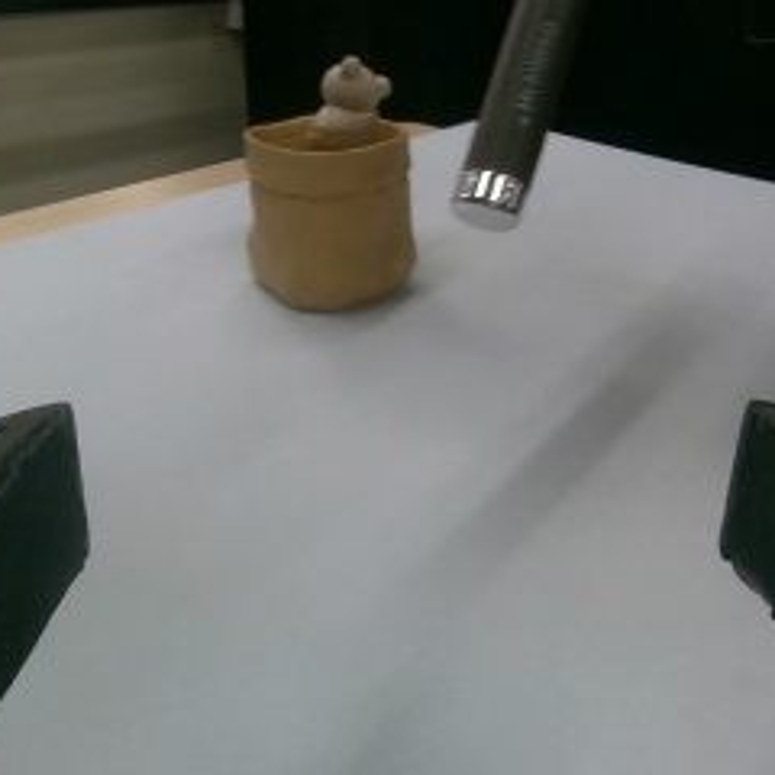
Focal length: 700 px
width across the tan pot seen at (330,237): 7.3 cm
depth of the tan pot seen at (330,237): 31.6 cm
